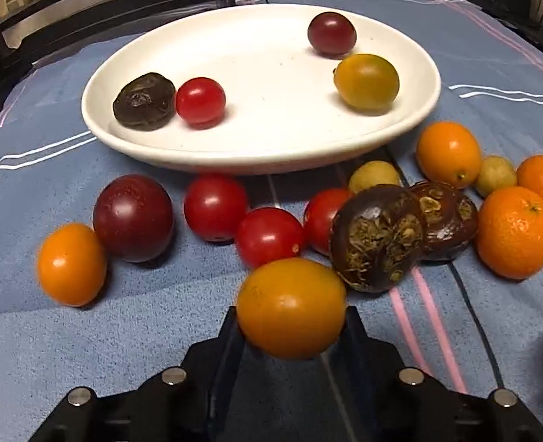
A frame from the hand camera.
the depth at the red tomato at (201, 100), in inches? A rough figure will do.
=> 7
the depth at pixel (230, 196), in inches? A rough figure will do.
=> 5
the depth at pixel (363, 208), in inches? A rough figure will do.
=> 4
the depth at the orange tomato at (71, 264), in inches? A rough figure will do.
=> 5
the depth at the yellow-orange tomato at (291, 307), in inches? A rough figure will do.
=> 4
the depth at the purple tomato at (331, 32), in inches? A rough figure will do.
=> 9
